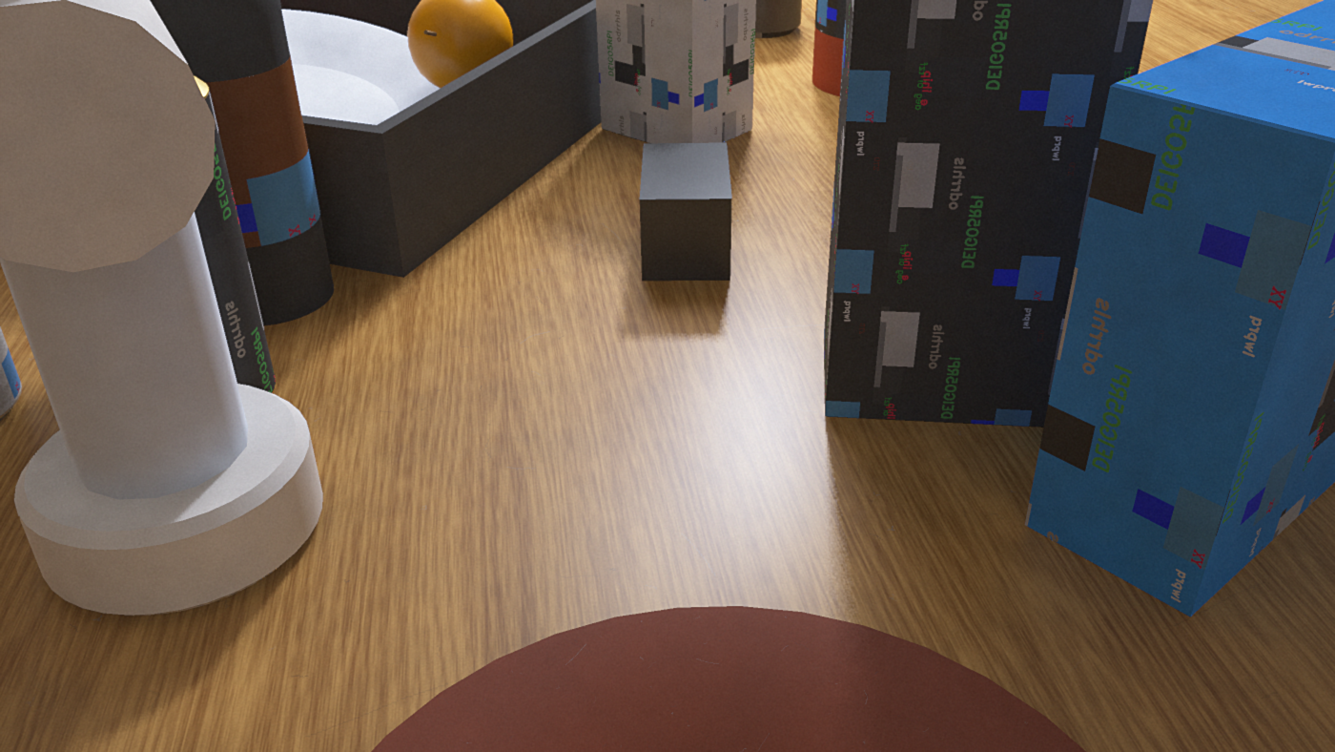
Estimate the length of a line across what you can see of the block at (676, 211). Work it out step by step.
Physical size ≈ 4.3 cm
Endpoints: (640, 211), (730, 211)
Size in the image = 730 - 640 = 90 px
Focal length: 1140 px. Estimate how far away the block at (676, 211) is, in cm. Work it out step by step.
Distance = focal length * physical size / size in the image = 1140 * 4.3 / 90 = 54.5 cm
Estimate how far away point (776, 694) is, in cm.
32.5
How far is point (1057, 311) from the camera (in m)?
0.425
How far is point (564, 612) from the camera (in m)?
0.369
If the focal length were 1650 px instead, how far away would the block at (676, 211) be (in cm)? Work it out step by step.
Distance = focal length * physical size / size in the image = 1650 * 4.3 / 90 = 78.8 cm
